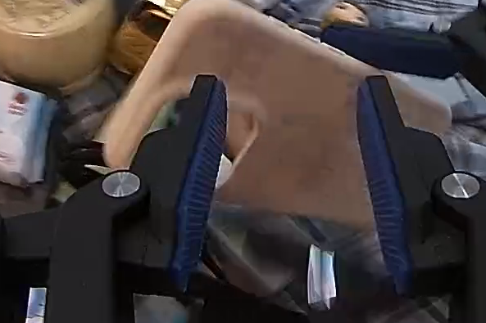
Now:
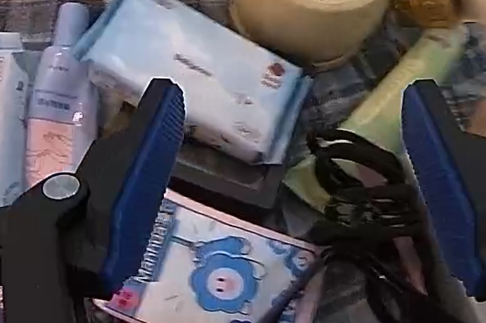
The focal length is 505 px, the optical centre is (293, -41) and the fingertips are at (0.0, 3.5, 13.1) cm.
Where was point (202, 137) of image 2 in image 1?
out of view
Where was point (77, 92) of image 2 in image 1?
out of view
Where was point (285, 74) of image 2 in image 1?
[29, 101]
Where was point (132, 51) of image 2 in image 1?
out of view
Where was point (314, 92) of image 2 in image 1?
[68, 112]
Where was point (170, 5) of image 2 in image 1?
out of view
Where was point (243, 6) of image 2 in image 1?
out of view
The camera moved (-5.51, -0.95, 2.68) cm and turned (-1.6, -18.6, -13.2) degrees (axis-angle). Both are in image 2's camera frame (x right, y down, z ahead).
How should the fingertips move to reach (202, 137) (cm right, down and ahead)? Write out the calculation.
Match in image 1: out of view, so can't triangulate
Depth ≈ 17.9 cm
Right of the camera ≈ -3.4 cm
Down from the camera ≈ 6.7 cm
From the fingertips = (right, down, depth) − fingertips = (-3.4, 6.7, 17.9) − (0.0, 3.5, 13.1) = (-3.4, 3.2, 4.8) cm
If I closed now, would that point be between the fingertips? no
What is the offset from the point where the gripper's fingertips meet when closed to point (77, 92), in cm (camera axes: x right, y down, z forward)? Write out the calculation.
Match in image 1: out of view, so can't triangulate
Depth ≈ 18.5 cm
Right of the camera ≈ -8.7 cm
Down from the camera ≈ 5.4 cm
From the fingertips = (right, down, depth) − fingertips = (-8.7, 5.4, 18.5) − (0.0, 3.5, 13.1) = (-8.7, 1.9, 5.4) cm
If I closed now, would that point be between the fingertips? no
